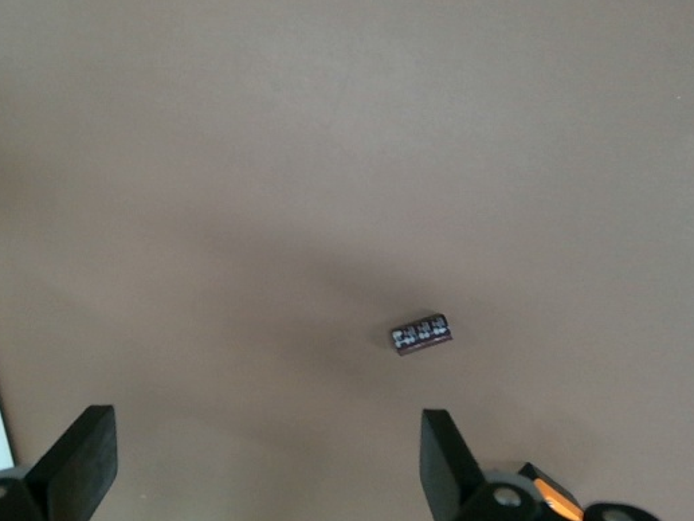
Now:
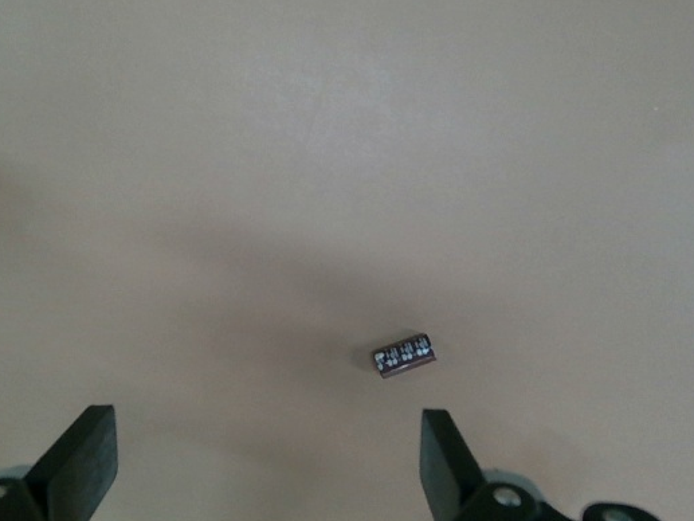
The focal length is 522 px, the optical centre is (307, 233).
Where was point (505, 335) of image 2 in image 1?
[520, 317]
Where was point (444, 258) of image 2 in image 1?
[463, 240]
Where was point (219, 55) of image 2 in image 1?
[249, 38]
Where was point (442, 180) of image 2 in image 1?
[463, 164]
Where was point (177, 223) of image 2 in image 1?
[205, 201]
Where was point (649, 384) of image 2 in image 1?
[661, 369]
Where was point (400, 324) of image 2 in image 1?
[418, 304]
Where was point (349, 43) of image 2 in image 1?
[376, 28]
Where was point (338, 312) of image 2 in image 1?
[358, 290]
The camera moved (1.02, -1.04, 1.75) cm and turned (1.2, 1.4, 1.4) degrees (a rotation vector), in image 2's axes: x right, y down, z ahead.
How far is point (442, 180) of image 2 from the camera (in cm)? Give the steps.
Same point in image 1: (463, 164)
Lens distortion: small
Without the rotation = (463, 164) rotated by (-1.2, -1.4, -1.4) degrees = (447, 172)
Shift in y = 172 - 180 = -8 px, too small to triangulate
Depth ≈ 54.6 cm
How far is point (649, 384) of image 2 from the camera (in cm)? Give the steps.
Same point in image 1: (661, 369)
Lens distortion: small
Without the rotation = (661, 369) rotated by (-1.2, -1.4, -1.4) degrees = (648, 370)
Shift in y = 370 - 384 = -14 px
Pixels from centre = 370 - 233 = 137 px
Depth = (focal length · move down - pixels from centre · move ahead) / shift = (522 · (-1.04) - 137 · 1.75) / (-14) = (-542.88 - 239.75) / (-14) = -782.63 / (-14) = 55.9 cm
